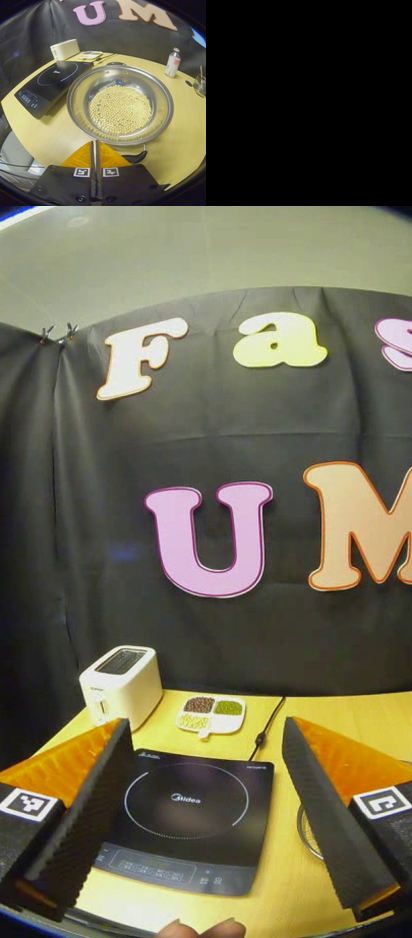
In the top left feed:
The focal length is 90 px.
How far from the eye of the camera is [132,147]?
183 mm

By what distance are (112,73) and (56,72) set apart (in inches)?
8.77

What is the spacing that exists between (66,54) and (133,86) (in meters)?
0.521

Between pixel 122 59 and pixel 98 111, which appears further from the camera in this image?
pixel 122 59

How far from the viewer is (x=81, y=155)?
9.0cm

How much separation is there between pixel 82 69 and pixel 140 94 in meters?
0.240

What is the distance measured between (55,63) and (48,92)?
0.264 meters

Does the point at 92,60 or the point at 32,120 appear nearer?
the point at 32,120

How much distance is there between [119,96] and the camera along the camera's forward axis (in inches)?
11.11

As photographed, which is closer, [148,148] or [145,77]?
[148,148]

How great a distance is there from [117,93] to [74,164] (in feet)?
0.835

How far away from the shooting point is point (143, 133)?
18.9cm

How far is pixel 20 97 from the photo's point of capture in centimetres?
22.0

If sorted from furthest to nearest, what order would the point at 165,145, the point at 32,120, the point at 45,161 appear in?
the point at 32,120 → the point at 165,145 → the point at 45,161

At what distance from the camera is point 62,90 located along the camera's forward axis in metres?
0.246

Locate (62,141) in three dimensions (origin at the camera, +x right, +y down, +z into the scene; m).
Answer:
(-0.096, 0.108, 0.189)

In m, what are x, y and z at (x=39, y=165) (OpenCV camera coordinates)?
(-0.365, 0.424, 0.317)

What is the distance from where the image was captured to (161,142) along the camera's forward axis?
0.184 m

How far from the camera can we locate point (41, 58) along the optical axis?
2.060 feet

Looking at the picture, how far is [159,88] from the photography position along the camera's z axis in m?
0.228

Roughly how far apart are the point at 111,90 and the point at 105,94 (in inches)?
1.04

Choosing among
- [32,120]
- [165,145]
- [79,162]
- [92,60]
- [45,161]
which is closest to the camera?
[79,162]

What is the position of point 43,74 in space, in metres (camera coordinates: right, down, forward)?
(-0.256, -0.148, 0.319)
